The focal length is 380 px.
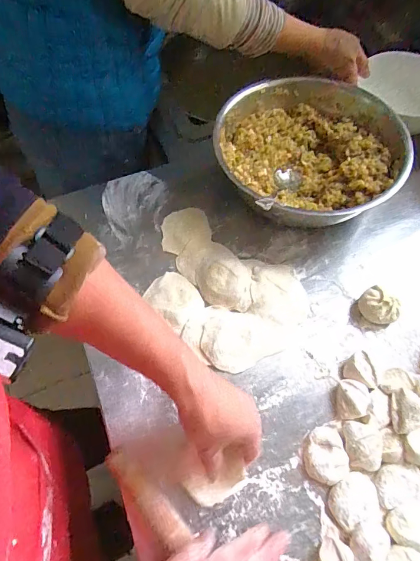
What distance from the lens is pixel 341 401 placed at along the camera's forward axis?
16.57 inches

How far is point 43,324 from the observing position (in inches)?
11.32

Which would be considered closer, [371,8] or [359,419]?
[359,419]

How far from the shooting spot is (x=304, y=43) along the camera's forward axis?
1.769ft

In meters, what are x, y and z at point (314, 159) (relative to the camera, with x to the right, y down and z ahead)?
(0.157, -0.182, 0.575)

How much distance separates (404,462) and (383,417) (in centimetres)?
4.5

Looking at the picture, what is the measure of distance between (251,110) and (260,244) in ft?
0.688

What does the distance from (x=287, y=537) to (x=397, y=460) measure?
134mm

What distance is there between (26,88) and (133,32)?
171 mm

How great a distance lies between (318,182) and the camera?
0.554 meters

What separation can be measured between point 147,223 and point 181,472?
326 mm

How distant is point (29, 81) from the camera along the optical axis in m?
0.529

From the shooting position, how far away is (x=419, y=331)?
1.555 ft

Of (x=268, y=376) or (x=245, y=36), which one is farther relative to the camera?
(x=245, y=36)

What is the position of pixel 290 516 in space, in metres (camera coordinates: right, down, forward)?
(0.079, 0.234, 0.382)

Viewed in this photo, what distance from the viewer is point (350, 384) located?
16.63 inches

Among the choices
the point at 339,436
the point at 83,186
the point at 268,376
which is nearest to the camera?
the point at 339,436

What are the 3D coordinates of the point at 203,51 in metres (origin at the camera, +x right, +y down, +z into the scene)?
(-0.010, -0.359, 0.592)

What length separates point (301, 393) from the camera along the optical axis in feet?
1.430

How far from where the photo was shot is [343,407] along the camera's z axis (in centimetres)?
41.7

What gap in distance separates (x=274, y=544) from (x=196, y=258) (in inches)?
12.77

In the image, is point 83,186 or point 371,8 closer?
point 83,186

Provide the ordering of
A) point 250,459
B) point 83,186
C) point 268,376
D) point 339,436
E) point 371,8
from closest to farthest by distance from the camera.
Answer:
point 250,459, point 339,436, point 268,376, point 83,186, point 371,8
